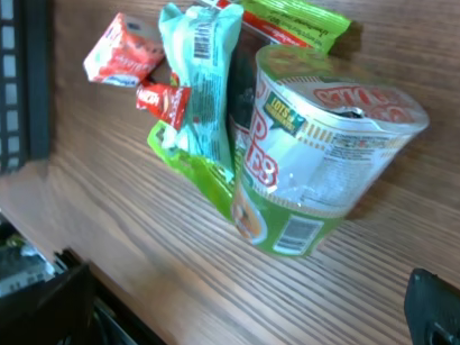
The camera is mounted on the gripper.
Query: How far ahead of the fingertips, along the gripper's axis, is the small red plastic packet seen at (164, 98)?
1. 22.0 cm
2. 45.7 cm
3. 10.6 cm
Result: 1.
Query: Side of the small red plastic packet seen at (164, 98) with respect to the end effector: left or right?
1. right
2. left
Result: 2.
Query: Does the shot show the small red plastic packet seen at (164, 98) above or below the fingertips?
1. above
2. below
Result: 1.
